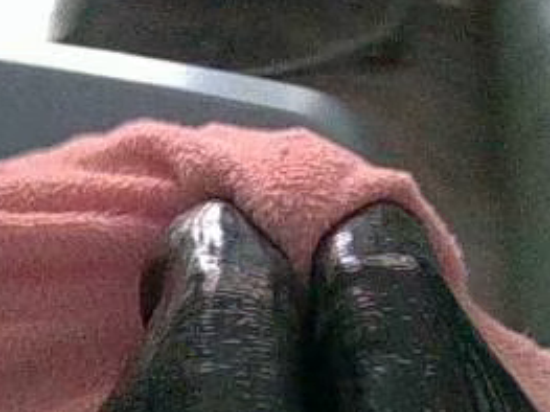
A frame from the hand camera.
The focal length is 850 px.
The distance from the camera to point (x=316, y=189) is 90 millimeters.
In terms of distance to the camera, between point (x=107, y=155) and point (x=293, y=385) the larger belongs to point (x=107, y=155).
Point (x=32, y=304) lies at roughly 108 millimeters from the camera.
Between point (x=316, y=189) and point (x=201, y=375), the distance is 32 millimeters.
